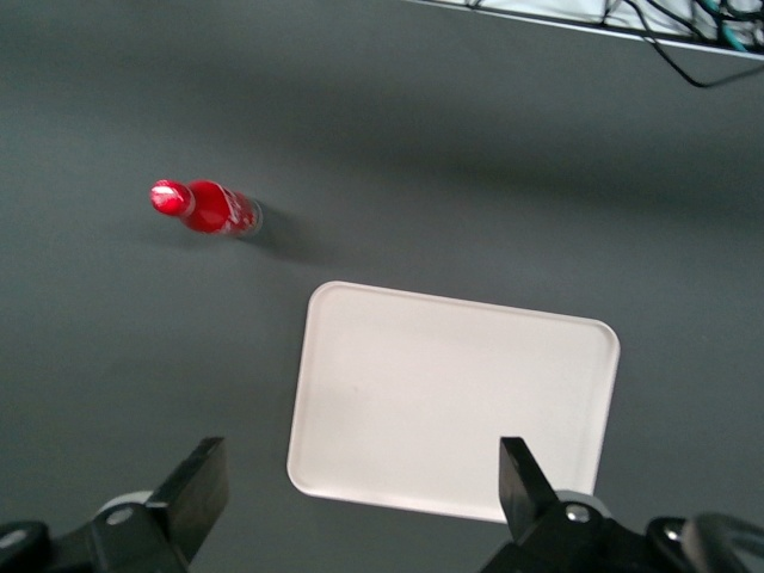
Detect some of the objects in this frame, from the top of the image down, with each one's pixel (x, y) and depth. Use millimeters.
1. red bottle: [202, 205]; 417 mm
2. white rectangular tray: [405, 400]; 565 mm

